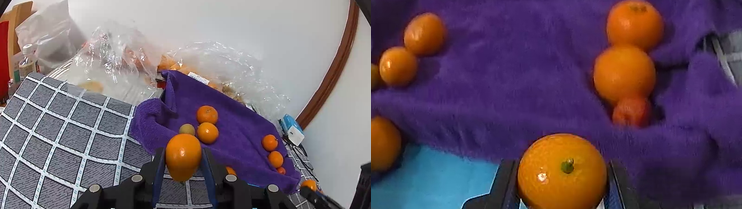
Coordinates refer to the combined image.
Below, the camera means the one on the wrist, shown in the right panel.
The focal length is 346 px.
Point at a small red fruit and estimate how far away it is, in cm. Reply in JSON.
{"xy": [632, 111], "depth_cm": 18.8}
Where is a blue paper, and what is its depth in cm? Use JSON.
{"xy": [438, 188], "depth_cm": 19.7}
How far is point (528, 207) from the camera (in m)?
0.106
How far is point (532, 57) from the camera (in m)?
0.274
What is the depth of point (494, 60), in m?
0.279
